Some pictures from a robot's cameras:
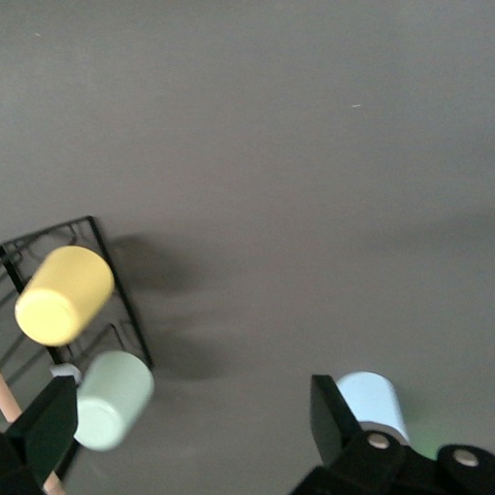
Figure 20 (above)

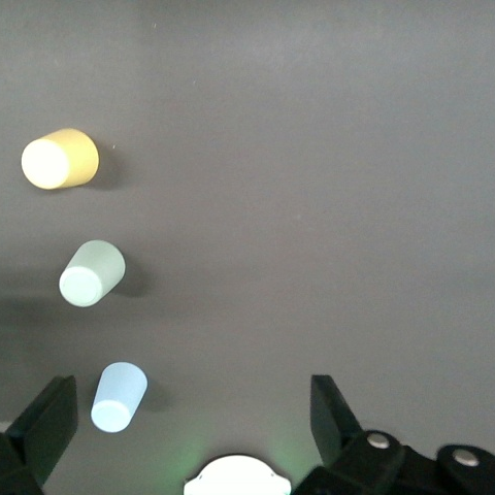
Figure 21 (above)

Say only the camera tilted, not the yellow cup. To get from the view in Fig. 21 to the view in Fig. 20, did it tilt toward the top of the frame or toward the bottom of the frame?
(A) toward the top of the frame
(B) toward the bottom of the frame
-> A
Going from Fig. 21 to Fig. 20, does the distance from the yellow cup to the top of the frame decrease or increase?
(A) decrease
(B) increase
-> B
